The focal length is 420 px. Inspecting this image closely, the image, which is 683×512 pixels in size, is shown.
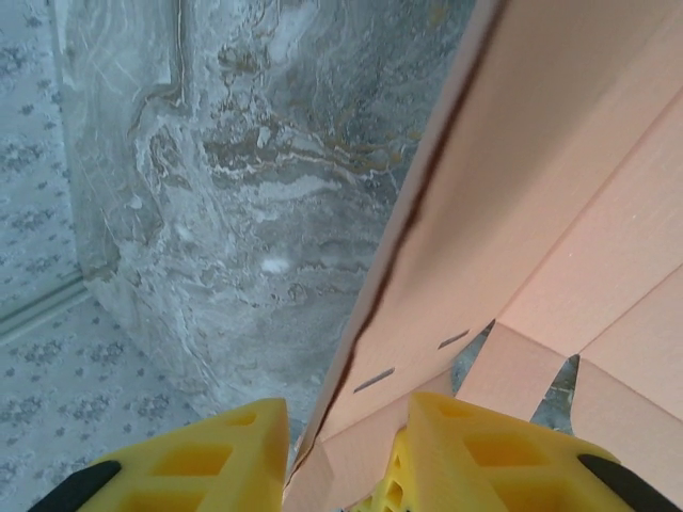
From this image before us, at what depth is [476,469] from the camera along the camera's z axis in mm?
60

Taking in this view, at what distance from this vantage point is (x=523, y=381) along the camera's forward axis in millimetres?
209

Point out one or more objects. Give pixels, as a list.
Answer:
- raised slotted panel (459, 277)

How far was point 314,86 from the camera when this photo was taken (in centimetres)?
20.6

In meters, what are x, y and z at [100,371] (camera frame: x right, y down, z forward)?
(-0.383, 0.182, 0.653)

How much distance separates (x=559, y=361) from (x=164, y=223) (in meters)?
0.33

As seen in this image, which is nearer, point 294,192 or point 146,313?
point 294,192

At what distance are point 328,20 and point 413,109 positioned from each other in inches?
2.17

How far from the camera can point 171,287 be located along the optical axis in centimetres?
44.6

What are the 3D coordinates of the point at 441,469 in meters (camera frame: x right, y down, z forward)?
(0.016, 0.034, 0.066)

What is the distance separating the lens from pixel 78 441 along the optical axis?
59.6 cm

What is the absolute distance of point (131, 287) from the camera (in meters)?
0.52

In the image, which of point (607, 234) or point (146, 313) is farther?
point (146, 313)

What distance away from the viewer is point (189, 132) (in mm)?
287

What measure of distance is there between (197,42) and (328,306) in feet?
0.60

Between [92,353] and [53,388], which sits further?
[92,353]

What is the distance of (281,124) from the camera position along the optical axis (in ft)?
0.76

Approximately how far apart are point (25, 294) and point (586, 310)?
74.5cm
